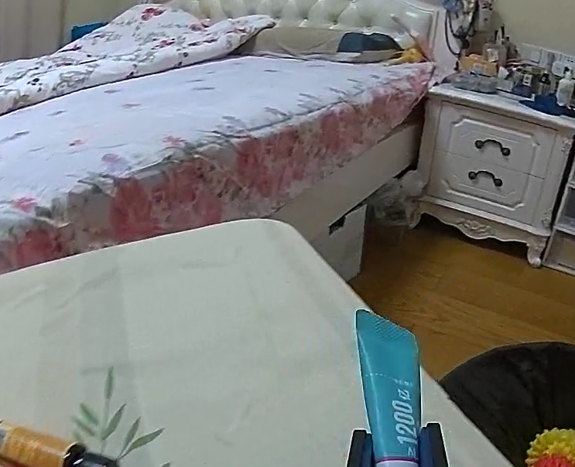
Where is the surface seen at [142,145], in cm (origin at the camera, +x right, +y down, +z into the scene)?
(-22.6, -14.0, 70.3)

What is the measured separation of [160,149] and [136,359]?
1.640 ft

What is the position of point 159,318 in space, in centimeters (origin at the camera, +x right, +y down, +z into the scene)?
(-8.3, 5.0, 29.3)

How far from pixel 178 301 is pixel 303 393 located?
0.116 m

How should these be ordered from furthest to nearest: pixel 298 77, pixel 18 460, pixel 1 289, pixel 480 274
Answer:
pixel 480 274 → pixel 298 77 → pixel 1 289 → pixel 18 460

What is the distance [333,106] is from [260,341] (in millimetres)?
904

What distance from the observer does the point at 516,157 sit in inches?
57.44

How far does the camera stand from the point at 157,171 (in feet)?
2.218

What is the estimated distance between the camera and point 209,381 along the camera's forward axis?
24.4 centimetres

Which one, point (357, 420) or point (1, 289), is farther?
point (1, 289)

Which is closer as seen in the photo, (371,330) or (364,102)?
(371,330)

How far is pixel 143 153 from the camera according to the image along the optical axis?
0.684 meters

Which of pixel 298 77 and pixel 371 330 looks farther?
pixel 298 77

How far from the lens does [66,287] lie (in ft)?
1.068

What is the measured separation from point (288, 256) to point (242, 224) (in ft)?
0.222

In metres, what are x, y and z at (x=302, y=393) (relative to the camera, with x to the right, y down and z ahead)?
(0.006, 0.081, 0.233)

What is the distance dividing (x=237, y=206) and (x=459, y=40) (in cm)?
136.1

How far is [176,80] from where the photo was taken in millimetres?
1284

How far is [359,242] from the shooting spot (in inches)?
56.42

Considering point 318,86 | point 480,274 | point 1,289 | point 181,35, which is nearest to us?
point 1,289

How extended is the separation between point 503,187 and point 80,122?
1323 mm

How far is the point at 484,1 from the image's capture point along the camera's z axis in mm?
1657

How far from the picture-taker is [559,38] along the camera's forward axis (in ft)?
5.196
